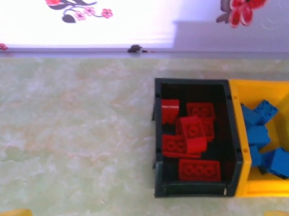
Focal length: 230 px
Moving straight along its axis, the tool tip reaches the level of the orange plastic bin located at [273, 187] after 19.0cm.
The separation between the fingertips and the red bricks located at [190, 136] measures 27.8cm.
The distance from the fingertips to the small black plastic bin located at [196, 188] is 25.2cm.
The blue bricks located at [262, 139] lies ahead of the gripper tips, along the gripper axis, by 25.8cm.
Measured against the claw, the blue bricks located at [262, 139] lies right.
